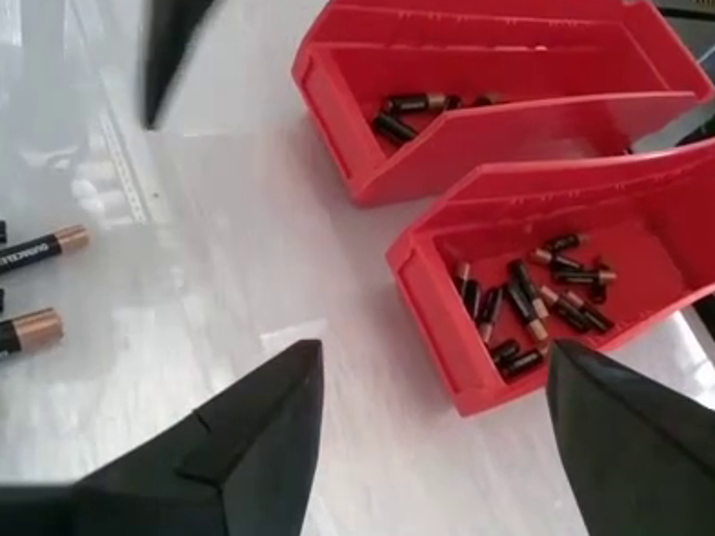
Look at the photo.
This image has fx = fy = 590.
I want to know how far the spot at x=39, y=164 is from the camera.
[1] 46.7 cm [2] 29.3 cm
2
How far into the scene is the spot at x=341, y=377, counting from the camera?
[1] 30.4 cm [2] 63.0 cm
1
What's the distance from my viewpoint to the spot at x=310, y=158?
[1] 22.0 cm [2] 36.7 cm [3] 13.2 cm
2
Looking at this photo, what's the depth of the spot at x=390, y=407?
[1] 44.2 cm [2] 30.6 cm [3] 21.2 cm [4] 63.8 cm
2
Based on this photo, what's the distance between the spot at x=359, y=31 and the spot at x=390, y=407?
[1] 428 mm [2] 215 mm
2
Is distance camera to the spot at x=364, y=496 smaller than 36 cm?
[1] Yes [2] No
1
